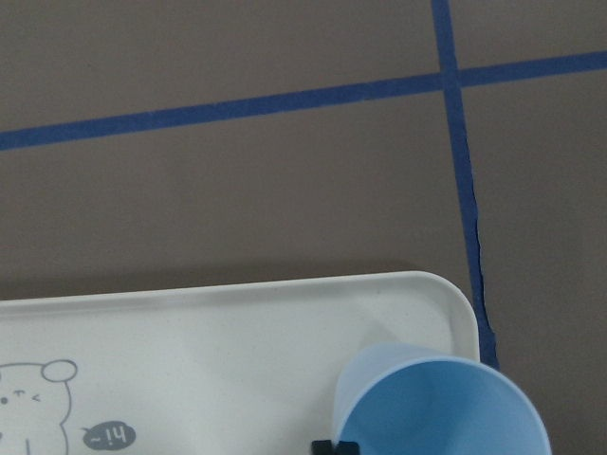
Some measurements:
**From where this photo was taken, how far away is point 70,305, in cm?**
23.7 centimetres

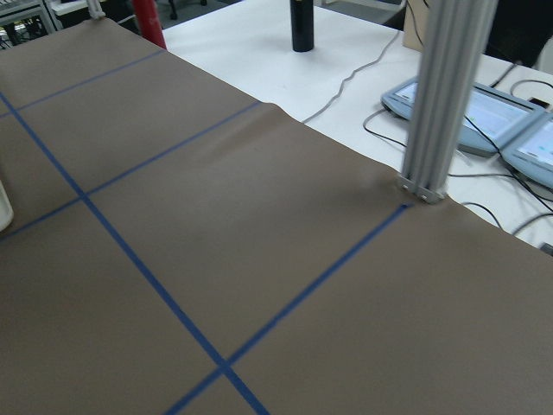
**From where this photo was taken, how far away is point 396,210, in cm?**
61.8 centimetres

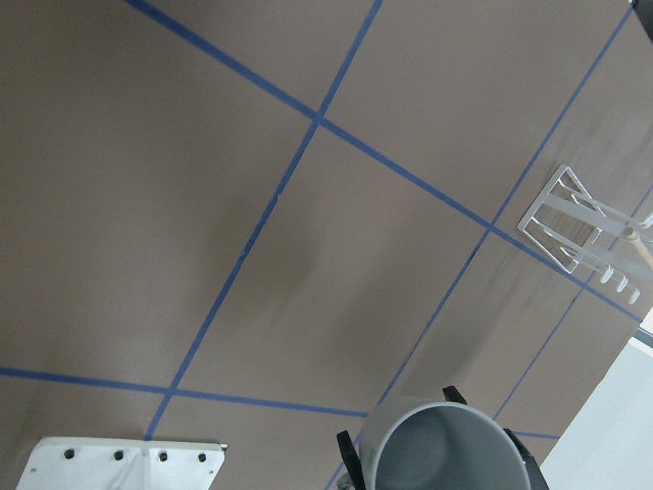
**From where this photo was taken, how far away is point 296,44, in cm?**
51.1 centimetres

